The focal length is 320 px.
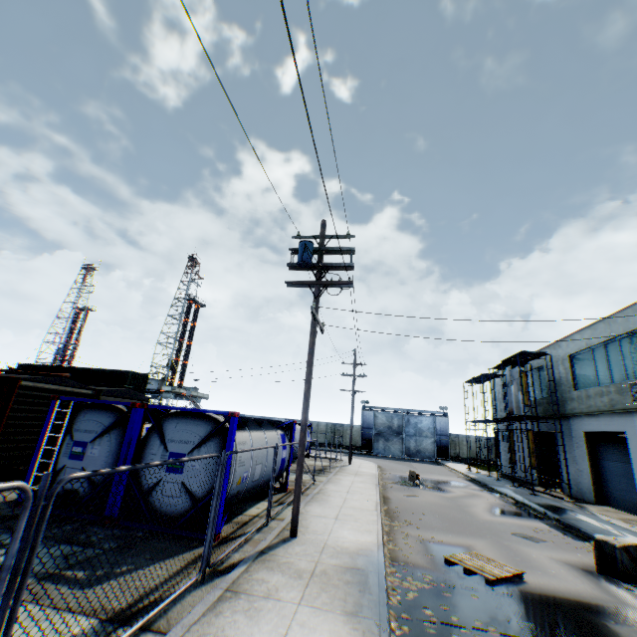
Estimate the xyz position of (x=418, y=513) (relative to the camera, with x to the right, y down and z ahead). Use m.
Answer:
(4.15, 8.08, 13.22)

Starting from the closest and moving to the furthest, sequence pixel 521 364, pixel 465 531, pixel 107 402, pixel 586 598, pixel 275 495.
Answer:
pixel 586 598
pixel 107 402
pixel 465 531
pixel 275 495
pixel 521 364

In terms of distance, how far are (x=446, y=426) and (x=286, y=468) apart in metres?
34.8

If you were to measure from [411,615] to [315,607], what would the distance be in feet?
6.04

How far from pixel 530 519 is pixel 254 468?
12647 millimetres

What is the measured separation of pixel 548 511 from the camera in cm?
1509

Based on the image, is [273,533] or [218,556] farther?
[273,533]

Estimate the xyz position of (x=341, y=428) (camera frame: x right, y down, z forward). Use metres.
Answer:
(3.30, 15.51, 44.91)

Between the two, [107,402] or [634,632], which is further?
[107,402]

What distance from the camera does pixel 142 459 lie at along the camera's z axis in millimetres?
8828

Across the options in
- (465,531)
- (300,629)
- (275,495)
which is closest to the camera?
(300,629)

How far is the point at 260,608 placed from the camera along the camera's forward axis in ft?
16.8

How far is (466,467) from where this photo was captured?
34625 millimetres

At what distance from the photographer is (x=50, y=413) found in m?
9.60

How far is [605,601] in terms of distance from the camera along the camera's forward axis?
692cm

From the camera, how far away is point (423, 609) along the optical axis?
589 cm

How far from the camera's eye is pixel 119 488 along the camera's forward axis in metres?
8.52

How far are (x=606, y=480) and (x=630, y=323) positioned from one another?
29.8ft

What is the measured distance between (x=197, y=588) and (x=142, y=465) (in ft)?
10.2

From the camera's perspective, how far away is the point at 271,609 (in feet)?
16.8

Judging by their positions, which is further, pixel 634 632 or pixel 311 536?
pixel 311 536

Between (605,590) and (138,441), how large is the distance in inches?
482

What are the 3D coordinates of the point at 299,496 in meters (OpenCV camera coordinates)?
(-0.54, 4.90, 8.78)
